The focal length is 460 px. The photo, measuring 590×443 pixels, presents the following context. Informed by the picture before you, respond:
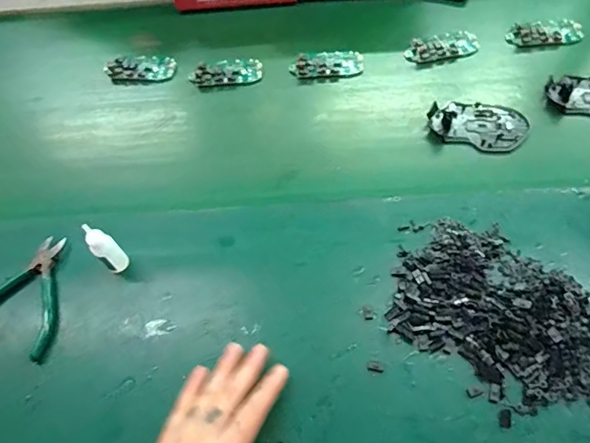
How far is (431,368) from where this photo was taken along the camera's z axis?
15.95 inches

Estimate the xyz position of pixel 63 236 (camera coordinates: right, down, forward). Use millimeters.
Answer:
(-249, 16, 503)

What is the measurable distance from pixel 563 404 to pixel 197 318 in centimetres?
33.8

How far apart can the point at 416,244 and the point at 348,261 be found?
2.82 inches

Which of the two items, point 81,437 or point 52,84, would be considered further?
point 52,84

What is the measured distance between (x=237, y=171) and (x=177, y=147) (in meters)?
0.093

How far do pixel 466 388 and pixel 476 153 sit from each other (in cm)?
27.0

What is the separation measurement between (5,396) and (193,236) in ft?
0.728

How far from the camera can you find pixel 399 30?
0.681m

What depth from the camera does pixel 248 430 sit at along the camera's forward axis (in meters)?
0.366

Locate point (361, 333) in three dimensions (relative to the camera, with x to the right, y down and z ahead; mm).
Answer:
(62, 105, 427)

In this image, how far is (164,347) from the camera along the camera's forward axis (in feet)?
1.453

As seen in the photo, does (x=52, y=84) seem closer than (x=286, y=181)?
No

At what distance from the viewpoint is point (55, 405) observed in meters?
0.421

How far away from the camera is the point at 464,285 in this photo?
432 millimetres

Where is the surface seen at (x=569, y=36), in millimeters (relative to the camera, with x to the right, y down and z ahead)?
(378, -254, 616)

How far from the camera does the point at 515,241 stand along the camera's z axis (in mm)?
461

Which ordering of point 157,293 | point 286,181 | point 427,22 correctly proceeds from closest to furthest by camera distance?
point 157,293, point 286,181, point 427,22

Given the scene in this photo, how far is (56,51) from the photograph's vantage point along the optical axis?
720mm

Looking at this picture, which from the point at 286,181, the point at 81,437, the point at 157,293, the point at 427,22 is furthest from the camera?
the point at 427,22

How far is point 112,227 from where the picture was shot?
1.687 feet

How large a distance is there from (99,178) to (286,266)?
0.854ft

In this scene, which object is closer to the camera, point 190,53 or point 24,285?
point 24,285
